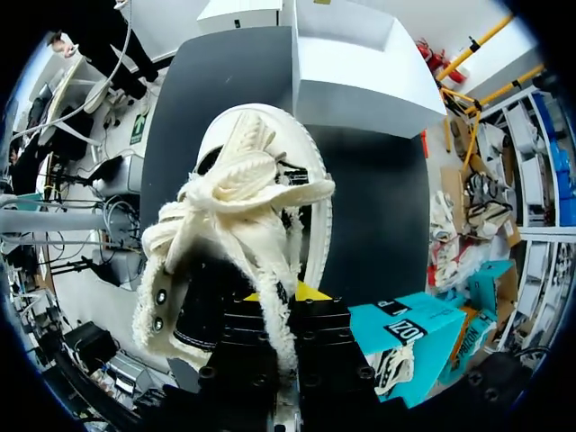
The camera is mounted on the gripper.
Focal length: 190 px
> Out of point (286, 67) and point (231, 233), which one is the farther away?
Point (286, 67).
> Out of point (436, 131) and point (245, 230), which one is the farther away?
Point (436, 131).
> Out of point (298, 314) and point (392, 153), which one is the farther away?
Point (392, 153).
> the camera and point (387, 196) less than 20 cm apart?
No.
